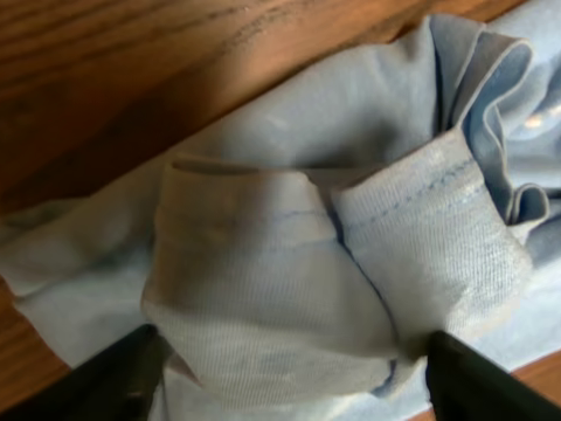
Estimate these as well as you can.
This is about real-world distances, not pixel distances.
Input: From the spot at pixel x=449, y=356, how far is the spot at pixel x=149, y=220? Reply in plain English.
Output: Taking depth into account, the spot at pixel x=449, y=356 and the spot at pixel x=149, y=220 are 0.082 metres apart.
Input: I'd like to know the distance between the spot at pixel x=117, y=283 and the spot at pixel x=71, y=68. Reply in plain English.
Output: The real-world distance between the spot at pixel x=117, y=283 and the spot at pixel x=71, y=68 is approximately 0.064 metres.
Input: From this vantage point, how far off is the spot at pixel x=71, y=68? Reply in plain English.
Output: The camera sees the spot at pixel x=71, y=68 at a depth of 0.112 metres.
Input: Depth to the spot at pixel x=117, y=283, please. Reply in plain English.
Output: The spot at pixel x=117, y=283 sits 0.111 metres from the camera.
Input: Depth estimate for the spot at pixel x=217, y=266, please. Reply in plain English.
Output: The range from the camera to the spot at pixel x=217, y=266 is 0.088 metres.
